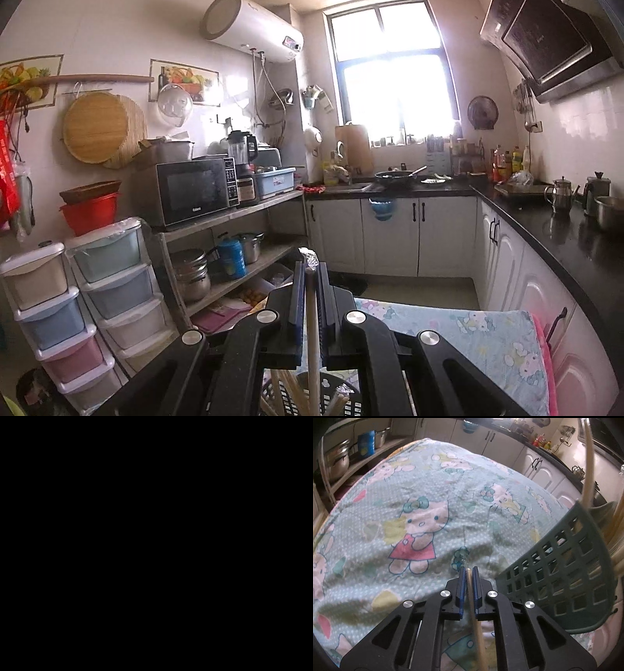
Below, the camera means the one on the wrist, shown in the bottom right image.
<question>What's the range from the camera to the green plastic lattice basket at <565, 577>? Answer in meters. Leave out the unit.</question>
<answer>0.052</answer>
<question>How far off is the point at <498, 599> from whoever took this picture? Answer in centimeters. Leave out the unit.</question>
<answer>7.2</answer>
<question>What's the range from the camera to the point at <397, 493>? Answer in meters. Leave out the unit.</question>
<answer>0.155</answer>
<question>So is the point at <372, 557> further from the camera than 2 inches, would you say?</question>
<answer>yes</answer>
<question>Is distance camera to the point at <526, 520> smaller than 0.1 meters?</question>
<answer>no</answer>
